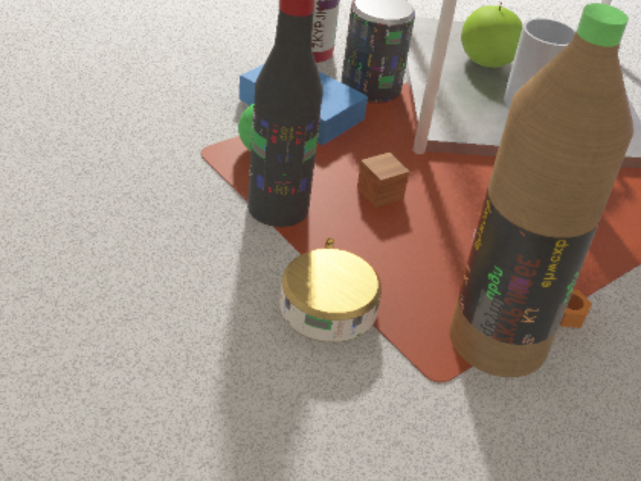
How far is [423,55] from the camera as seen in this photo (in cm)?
109.4

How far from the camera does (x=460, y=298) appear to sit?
72.2 centimetres

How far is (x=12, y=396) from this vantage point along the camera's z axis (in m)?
0.67

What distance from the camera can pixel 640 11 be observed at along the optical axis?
51.73 inches

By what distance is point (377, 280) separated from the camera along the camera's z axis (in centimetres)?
74.5

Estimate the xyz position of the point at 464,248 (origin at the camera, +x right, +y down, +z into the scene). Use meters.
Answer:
(0.140, 0.008, 0.842)

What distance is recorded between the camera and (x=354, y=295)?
728 mm

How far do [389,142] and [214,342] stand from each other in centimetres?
34.8

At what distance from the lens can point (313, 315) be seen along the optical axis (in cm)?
71.2

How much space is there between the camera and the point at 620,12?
0.56 meters

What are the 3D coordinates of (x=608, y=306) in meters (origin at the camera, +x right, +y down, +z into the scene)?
(0.269, 0.062, 0.802)

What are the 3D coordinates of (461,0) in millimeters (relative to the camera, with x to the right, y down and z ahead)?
(209, -355, 1270)

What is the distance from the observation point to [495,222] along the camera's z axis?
0.64m
